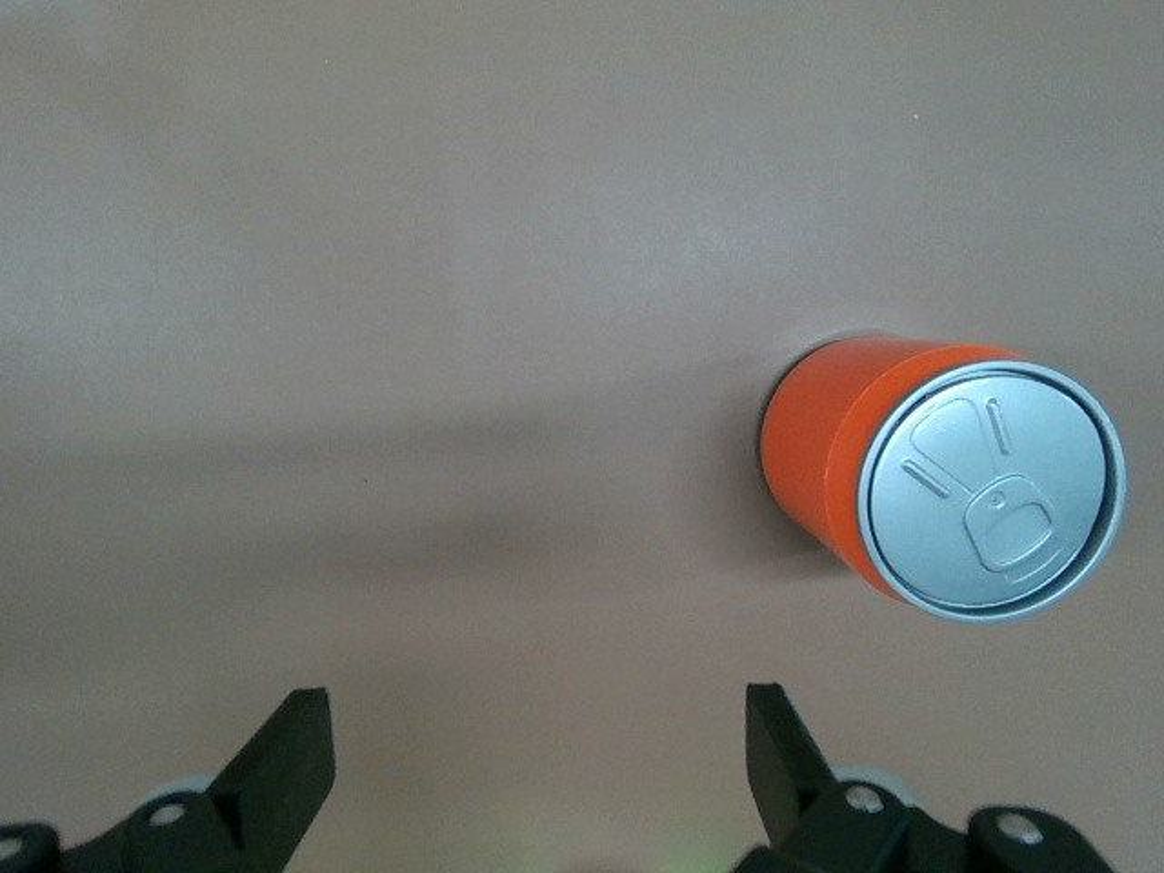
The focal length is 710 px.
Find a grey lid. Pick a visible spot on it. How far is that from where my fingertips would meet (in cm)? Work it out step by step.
Where the fingertips would meet: pixel (540, 695), depth ≈ 16.4 cm
Grey lid: pixel (992, 477), depth ≈ 42.9 cm
Ahead = object depth - fingertip depth = 42.9 - 16.4 = 26.5 cm
Right of the fingertips ≈ 26.0 cm
Down from the fingertips ≈ -3.6 cm
Straight-line distance = √(ahead² + right² + down²) = √(26.5² + 26.0² + (-3.6)²) = 37.3 cm
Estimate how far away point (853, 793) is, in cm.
11.3
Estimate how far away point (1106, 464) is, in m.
0.434
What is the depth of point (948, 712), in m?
0.675
